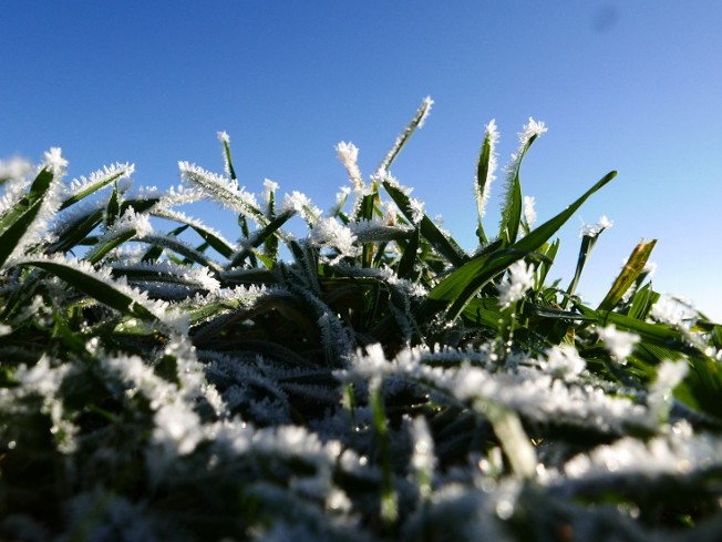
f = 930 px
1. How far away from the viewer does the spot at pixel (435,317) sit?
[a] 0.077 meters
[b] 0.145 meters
b
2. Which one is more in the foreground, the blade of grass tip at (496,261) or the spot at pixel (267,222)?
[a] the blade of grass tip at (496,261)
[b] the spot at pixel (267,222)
a
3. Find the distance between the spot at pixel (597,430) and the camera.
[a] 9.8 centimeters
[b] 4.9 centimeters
a
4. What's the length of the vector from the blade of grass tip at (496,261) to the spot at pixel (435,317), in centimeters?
1.4 centimeters
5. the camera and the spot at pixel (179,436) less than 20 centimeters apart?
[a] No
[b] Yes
b
